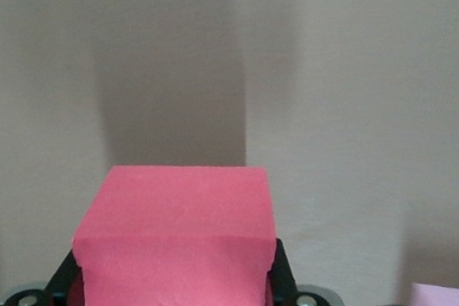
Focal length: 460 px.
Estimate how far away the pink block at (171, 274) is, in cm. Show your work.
Actual size ≈ 5.3 cm
Endpoints: (84, 274), (266, 274)
Apparent size = 266 − 84 = 182 px
Distance = focal length × actual size ÷ apparent size = 460 × 5.3 ÷ 182 = 13.4 cm
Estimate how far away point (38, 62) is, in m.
0.230
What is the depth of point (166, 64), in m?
0.226
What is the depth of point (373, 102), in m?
0.222
